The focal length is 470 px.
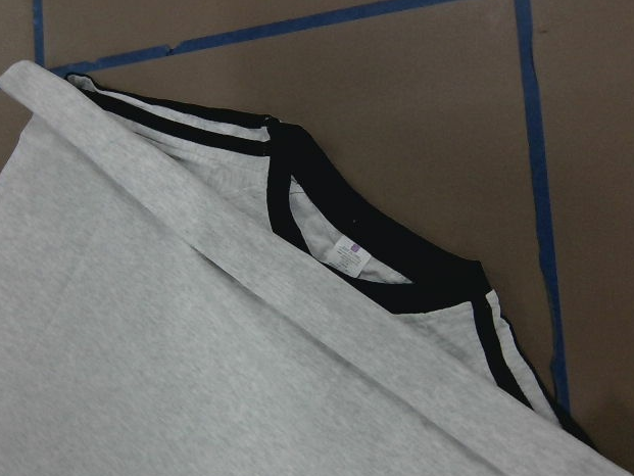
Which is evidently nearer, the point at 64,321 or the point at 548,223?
the point at 548,223

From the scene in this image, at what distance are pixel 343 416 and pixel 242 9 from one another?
0.308 meters

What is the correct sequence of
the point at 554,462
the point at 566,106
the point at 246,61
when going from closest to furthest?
the point at 554,462 < the point at 566,106 < the point at 246,61

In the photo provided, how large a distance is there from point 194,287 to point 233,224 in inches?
2.14

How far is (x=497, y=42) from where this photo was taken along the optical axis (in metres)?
0.319

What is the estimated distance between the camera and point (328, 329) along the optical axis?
32.6 cm

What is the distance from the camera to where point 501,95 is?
12.46 inches

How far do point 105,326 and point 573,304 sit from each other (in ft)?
1.093

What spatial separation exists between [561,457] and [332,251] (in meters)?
0.191

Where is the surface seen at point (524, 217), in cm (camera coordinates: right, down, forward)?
(13.7, -1.4, 31.0)

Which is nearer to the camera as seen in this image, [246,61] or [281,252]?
[281,252]

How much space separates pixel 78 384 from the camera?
0.369 metres

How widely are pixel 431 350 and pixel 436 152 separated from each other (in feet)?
0.440

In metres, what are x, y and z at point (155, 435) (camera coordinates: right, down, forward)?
(-0.119, 0.146, 0.350)

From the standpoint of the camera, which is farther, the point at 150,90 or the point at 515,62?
the point at 150,90

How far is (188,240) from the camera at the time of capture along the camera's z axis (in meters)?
0.351

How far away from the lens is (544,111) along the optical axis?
310mm

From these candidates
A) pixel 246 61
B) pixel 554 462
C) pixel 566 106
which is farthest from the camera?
pixel 246 61

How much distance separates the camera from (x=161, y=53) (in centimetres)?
37.6

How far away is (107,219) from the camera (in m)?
0.368

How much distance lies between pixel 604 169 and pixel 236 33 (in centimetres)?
27.8

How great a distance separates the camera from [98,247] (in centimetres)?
36.9

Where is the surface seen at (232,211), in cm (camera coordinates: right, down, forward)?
(-6.2, -1.9, 34.7)
